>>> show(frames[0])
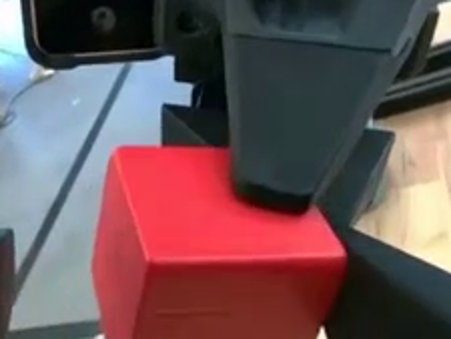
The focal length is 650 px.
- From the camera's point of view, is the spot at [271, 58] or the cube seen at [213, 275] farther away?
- The spot at [271, 58]
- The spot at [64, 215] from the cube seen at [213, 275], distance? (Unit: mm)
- About 2681 mm
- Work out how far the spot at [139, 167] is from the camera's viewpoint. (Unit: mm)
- About 106 mm
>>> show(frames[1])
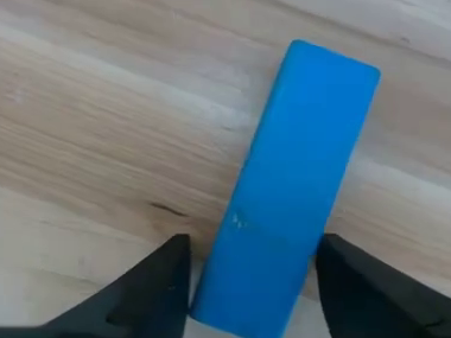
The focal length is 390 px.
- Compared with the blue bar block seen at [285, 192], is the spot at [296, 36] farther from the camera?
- Yes
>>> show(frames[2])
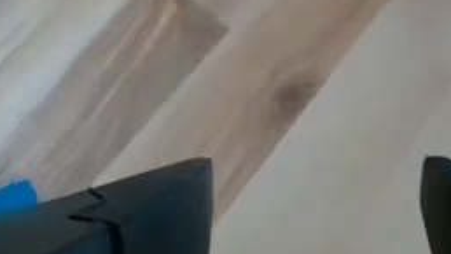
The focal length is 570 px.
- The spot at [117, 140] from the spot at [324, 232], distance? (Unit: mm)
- About 85 mm
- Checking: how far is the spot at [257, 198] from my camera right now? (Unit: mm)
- About 216 mm
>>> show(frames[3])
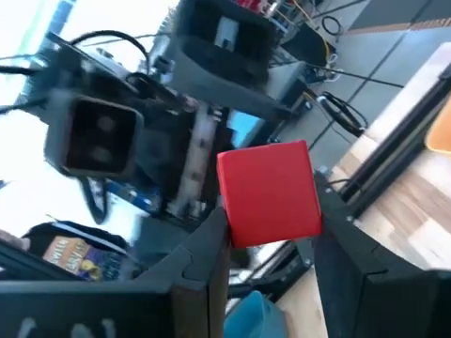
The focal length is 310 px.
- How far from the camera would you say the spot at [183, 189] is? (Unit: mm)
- About 195 mm
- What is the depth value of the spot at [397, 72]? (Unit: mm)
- About 2306 mm
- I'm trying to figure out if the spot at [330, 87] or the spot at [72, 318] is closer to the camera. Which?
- The spot at [72, 318]
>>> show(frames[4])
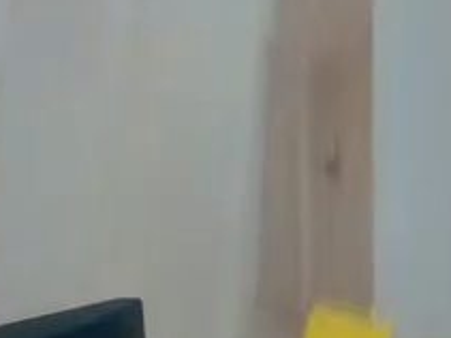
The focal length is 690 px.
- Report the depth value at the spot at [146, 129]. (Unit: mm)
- About 241 mm
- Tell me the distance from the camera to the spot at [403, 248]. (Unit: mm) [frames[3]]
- About 405 mm
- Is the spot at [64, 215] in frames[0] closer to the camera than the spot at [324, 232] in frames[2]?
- No
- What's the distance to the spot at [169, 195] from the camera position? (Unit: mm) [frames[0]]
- About 101 mm
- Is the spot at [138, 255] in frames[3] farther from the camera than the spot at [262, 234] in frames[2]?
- No
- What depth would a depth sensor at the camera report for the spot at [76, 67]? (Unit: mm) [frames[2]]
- About 214 mm
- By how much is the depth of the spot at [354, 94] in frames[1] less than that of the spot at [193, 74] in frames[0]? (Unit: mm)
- 101 mm
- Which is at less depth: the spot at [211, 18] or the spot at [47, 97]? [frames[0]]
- The spot at [211, 18]
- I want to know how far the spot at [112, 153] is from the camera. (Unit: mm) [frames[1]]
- About 106 mm
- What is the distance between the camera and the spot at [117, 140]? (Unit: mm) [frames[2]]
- About 211 mm
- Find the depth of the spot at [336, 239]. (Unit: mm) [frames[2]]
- About 218 mm
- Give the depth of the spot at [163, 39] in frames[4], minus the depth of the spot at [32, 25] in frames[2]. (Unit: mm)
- 43 mm
